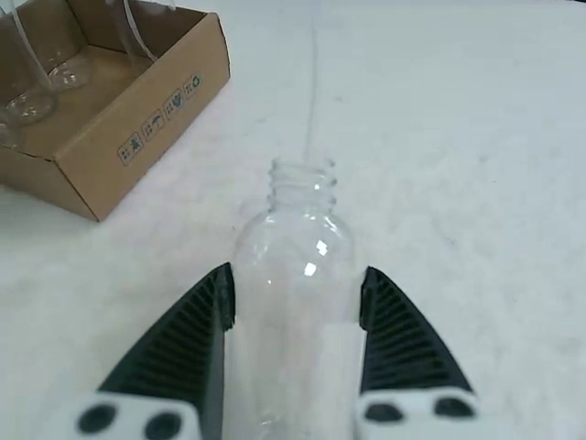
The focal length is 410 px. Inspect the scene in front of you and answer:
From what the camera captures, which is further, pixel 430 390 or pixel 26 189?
pixel 26 189

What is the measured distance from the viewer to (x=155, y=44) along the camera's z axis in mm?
315

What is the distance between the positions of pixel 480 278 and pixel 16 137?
311 mm

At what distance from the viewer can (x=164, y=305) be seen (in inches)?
8.18

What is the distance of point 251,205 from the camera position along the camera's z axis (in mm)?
241

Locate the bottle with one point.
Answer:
[295, 266]

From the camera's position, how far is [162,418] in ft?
0.235

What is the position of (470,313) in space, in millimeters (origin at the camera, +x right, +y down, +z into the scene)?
(80, 44, 197)

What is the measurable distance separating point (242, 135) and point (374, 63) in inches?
4.74

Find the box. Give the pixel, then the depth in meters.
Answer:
(129, 120), 0.229 meters

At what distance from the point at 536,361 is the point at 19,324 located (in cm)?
24.4

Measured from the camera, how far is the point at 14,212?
245 millimetres

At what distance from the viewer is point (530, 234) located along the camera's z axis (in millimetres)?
221

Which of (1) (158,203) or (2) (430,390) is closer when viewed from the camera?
(2) (430,390)

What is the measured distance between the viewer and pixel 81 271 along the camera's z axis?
22.0 centimetres

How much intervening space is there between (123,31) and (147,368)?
0.979ft

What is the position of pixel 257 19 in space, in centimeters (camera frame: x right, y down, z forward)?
(-3.9, -17.6, 36.3)

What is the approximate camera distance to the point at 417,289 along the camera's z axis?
0.206 m
